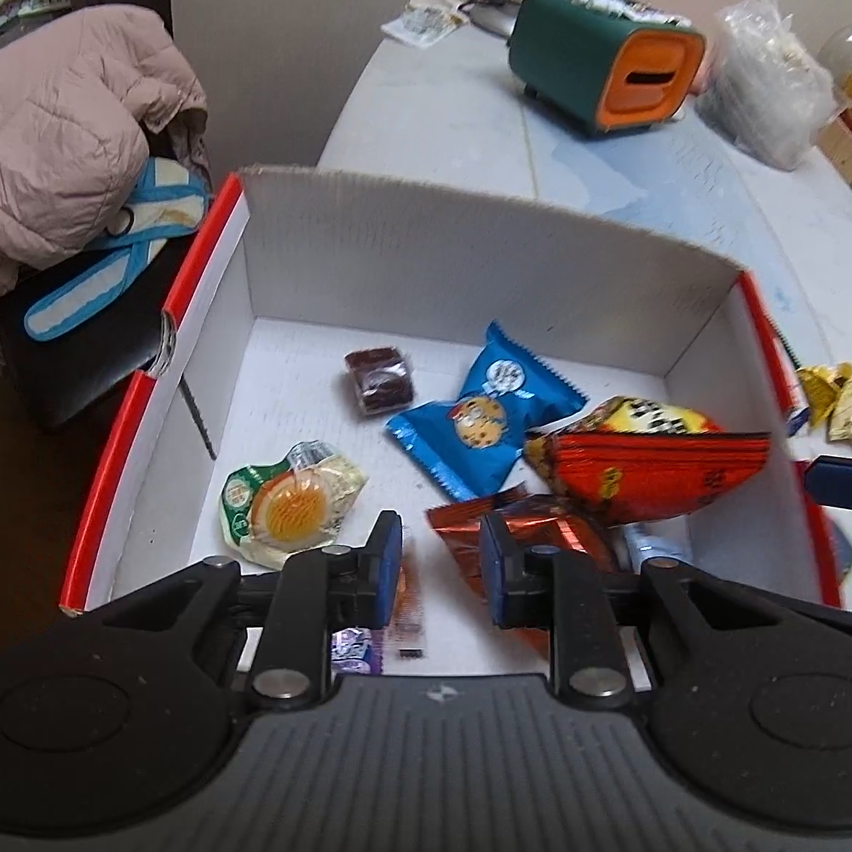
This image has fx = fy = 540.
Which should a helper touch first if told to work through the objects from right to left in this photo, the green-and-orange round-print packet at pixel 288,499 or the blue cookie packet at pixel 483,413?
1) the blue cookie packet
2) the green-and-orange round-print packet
1
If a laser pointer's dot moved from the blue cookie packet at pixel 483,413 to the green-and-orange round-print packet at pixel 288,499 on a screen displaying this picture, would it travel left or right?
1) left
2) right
1
